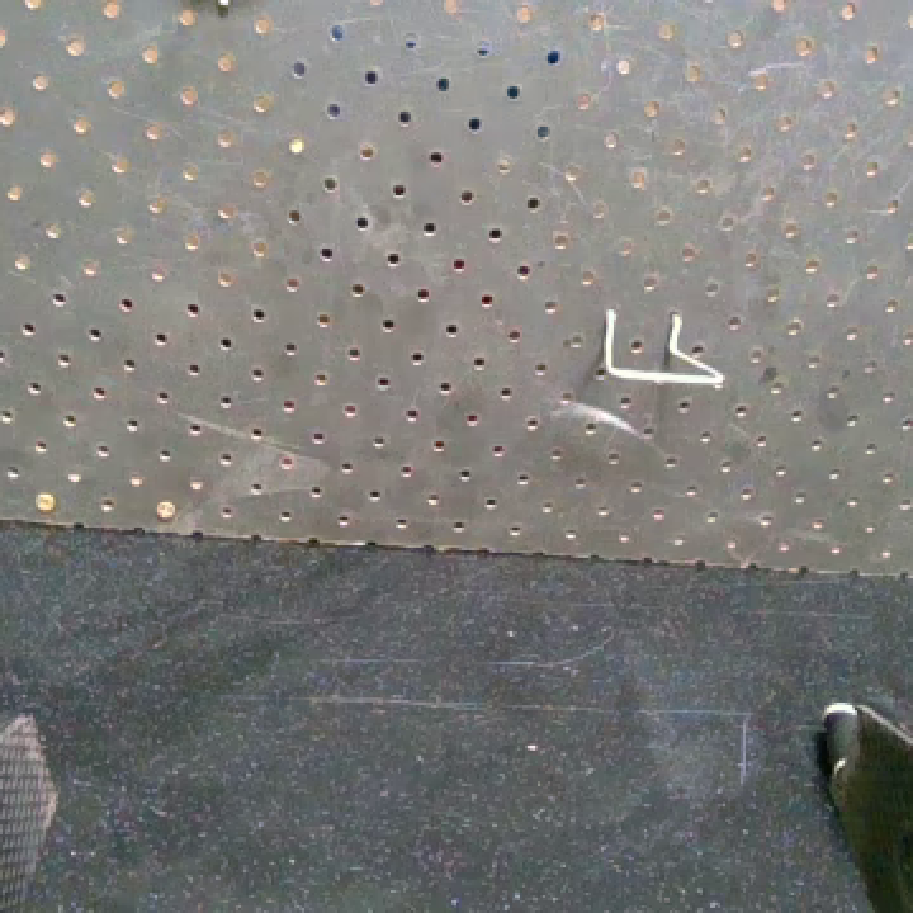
The distance from the fingertips to the pegboard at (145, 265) is 10.7 inches.
The lateral move that lines the hand up with the thin metal hook at (708, 379) is 4.0 inches to the right.
The remaining forward travel before the fingers are even with the thin metal hook at (708, 379) is 10.0 inches.
